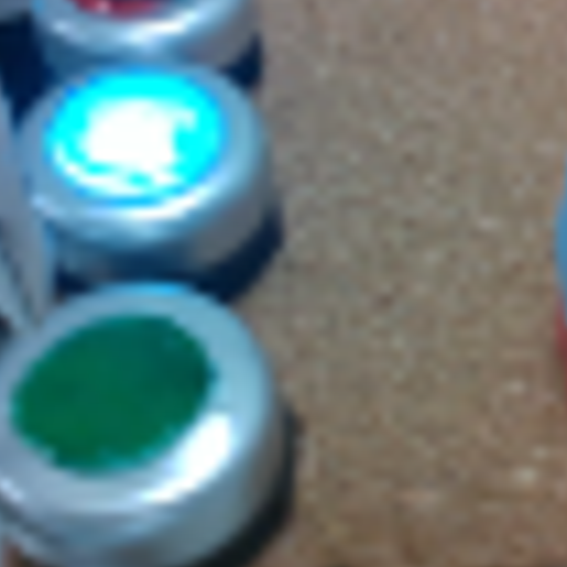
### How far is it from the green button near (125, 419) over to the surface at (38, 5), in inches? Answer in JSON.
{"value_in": 6.2}

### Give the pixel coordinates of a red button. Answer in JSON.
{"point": [136, 5]}

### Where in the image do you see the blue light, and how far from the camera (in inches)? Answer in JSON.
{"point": [158, 169], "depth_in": 11.4}

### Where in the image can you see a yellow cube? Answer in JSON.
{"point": null}

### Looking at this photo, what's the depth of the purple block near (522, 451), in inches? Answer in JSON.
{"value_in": null}

